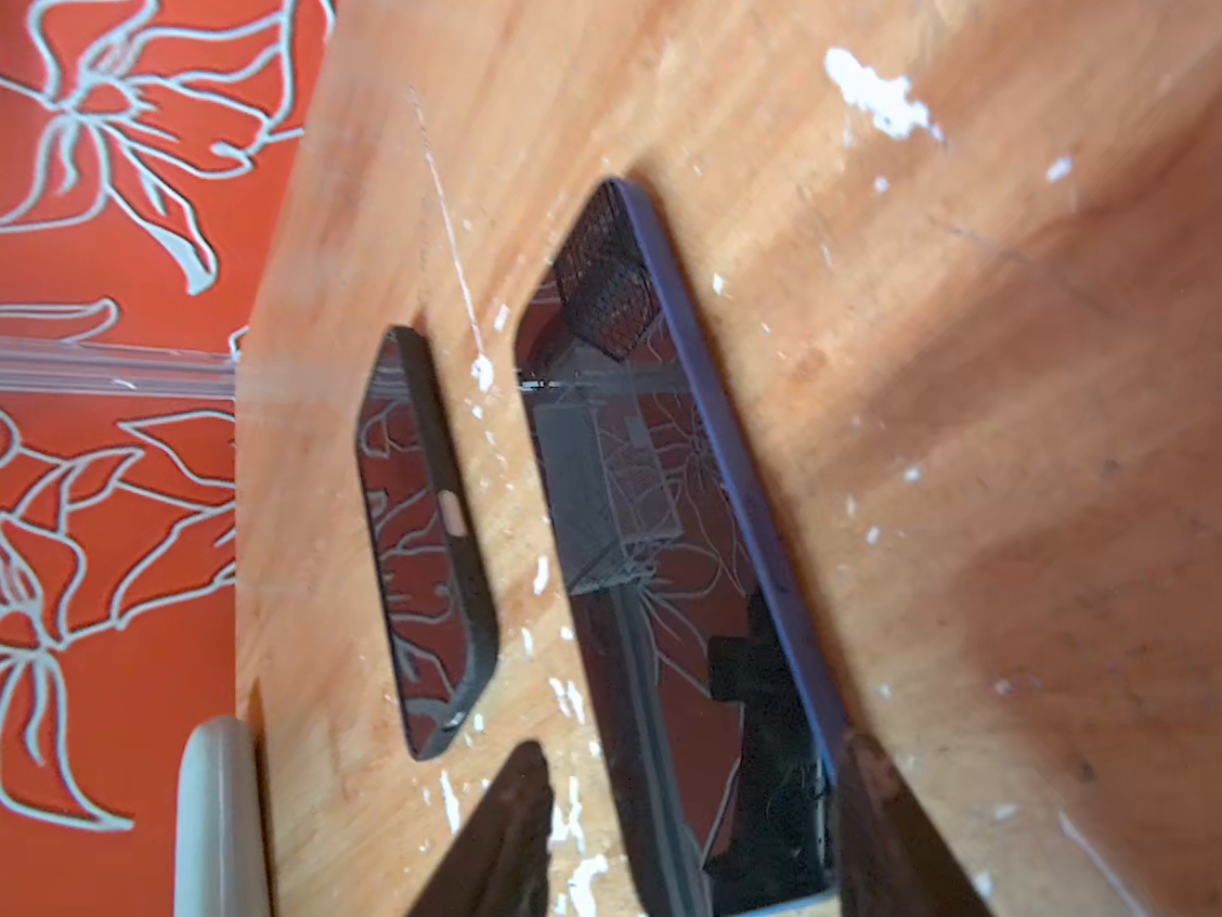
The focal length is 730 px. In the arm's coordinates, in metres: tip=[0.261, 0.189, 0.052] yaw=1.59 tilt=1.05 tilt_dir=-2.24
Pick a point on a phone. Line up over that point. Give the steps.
Phone: at (668, 569)
Where the gripper would land: (890, 719)
Error right in the picture: about -0.050 m
Error up in the picture: about 0.017 m
Picture right, in the arm's axes = (cos(yaw), sin(yaw)) = (cos(1.59), sin(1.59)) = (-0.019, 1.000)
Picture up, in the arm's axes = (-sin(yaw), cos(yaw)) = (-1.000, -0.019)
Move = error right * picture right + error up * picture up = -0.050 * (-0.019, 1.000) + 0.017 * (-1.000, -0.019) = (-0.016, -0.050) m
Goal = tip + move = (0.261, 0.189) + (-0.016, -0.050) = (0.245, 0.139) m
Length of the move = sqrt((-0.016)^2 + (-0.050)^2) = 0.052 m
Lined up before the move (within 0.02 m)? 0.052 >= 0.02, so no
